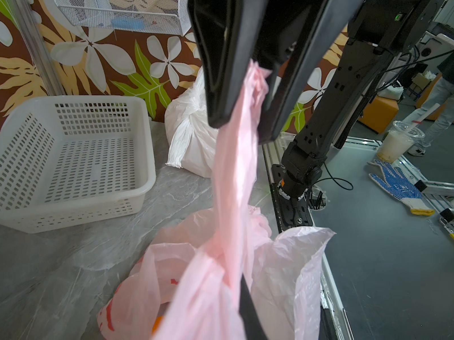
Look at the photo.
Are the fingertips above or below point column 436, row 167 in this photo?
below
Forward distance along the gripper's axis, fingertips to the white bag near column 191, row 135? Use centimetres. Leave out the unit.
36.6
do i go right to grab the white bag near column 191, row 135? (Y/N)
N
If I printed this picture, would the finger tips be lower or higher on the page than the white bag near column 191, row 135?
lower
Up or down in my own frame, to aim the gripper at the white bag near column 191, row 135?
down
